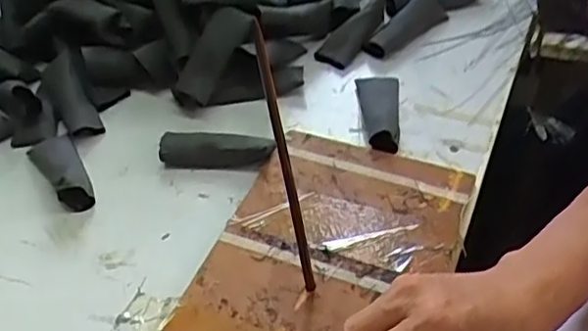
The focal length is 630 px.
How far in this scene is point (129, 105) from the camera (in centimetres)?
64.9

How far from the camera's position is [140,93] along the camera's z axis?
2.146ft

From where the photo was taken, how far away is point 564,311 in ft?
1.145

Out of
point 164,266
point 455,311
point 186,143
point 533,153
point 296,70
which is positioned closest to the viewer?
point 455,311

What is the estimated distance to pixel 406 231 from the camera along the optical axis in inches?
19.64

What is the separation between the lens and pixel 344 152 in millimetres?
569

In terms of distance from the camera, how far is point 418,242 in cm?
49.2

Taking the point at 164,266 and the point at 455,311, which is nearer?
the point at 455,311

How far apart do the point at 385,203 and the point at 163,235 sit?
190mm

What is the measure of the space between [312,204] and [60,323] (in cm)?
22.0

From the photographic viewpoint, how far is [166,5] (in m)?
0.629

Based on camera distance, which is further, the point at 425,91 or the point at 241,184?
the point at 425,91

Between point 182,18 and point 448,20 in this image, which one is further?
point 448,20

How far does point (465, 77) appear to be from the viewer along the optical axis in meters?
0.635

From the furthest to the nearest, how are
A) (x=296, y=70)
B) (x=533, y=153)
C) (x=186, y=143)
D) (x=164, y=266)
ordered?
(x=533, y=153), (x=296, y=70), (x=186, y=143), (x=164, y=266)

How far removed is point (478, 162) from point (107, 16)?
15.40 inches

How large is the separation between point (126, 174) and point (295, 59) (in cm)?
21.2

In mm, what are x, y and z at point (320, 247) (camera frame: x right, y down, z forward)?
(21, 65, 495)

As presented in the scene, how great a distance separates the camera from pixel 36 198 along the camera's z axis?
1.891 feet

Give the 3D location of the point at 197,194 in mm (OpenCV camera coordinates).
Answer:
(-86, 26, 560)

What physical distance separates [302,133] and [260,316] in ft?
0.633

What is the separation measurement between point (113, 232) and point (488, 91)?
382mm

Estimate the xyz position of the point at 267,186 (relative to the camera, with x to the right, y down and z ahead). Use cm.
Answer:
(-2.4, 1.8, 54.7)
